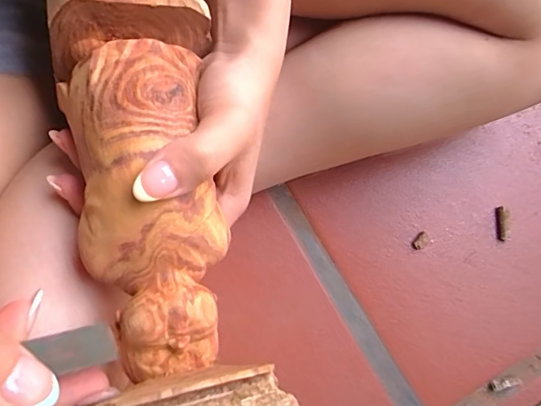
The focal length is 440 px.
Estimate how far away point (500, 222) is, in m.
0.39
